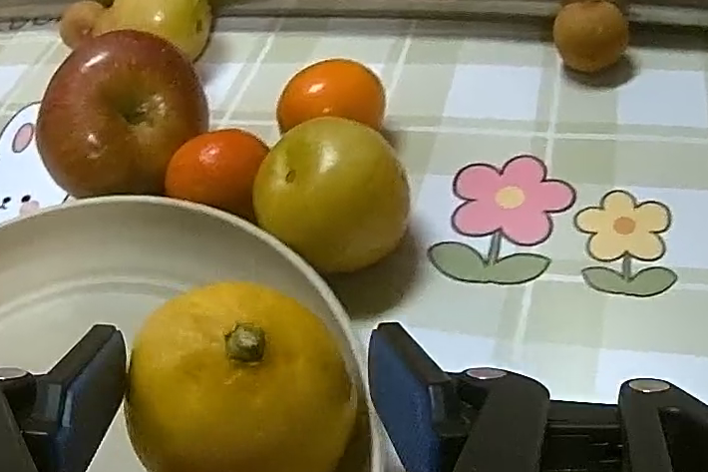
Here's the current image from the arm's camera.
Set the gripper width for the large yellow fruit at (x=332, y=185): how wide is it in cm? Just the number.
4.8
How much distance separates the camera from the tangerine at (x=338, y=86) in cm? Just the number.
26.2
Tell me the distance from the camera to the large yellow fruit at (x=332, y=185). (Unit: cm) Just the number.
21.6
